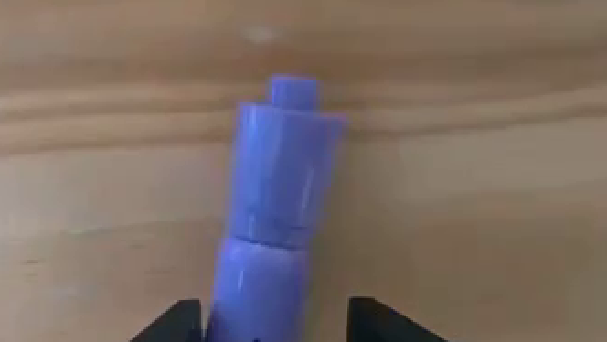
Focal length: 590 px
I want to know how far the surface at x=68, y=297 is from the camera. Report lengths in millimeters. 118 mm
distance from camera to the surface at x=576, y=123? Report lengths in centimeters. 11.7 cm
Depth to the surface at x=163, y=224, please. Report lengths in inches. 4.6 in
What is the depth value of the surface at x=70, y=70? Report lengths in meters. 0.114 m
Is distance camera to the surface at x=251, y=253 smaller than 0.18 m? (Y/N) Y
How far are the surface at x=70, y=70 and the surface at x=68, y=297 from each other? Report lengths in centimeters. 4.7 cm
